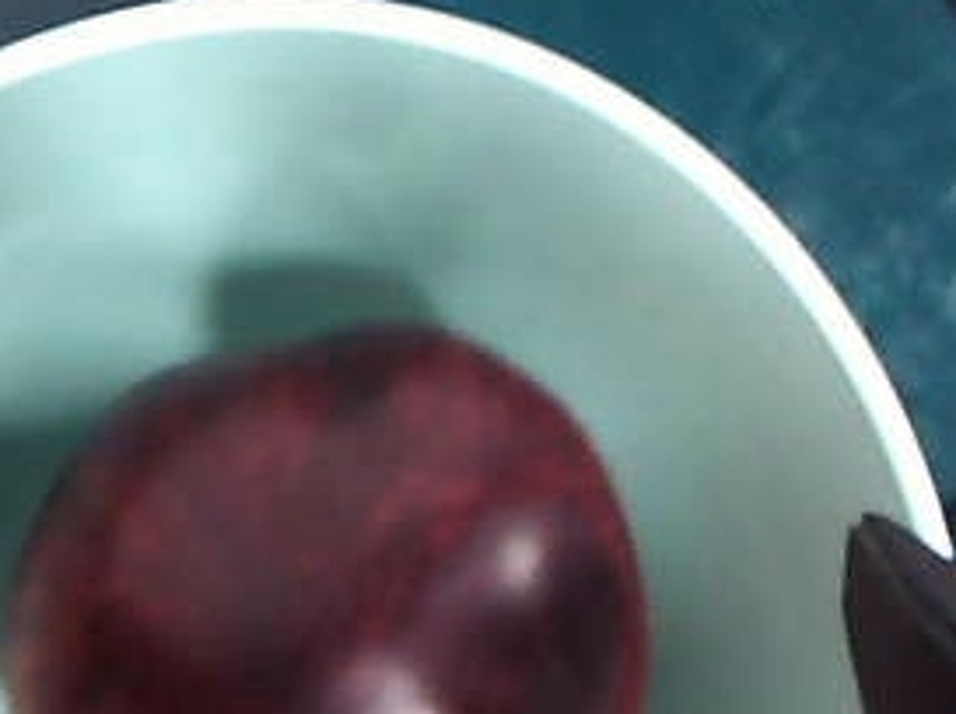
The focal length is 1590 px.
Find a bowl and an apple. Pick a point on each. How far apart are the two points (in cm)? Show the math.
Bowl: at (148, 187), depth ~ 16.9 cm
Apple: at (327, 642), depth ~ 13.4 cm
Offset across the image ~ 4.4 cm
Depth offset = 16.9 - 13.4 = 3.5 cm
Total distance = sqrt(offset across the image**2 + depth offset**2) = sqrt(4.4**2 + 3.5**2) = 5.6 cm
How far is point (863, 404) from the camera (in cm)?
15.3
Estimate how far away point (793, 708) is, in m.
0.155
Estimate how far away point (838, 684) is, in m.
0.152
